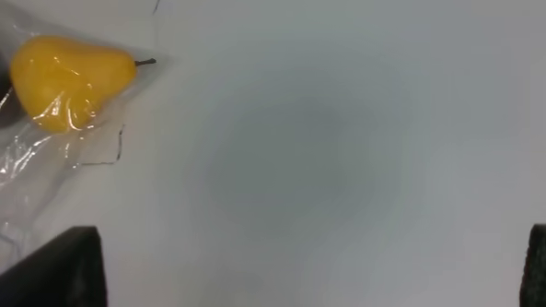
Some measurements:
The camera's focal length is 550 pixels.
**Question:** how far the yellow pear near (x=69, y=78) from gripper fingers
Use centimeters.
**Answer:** 36.5 cm

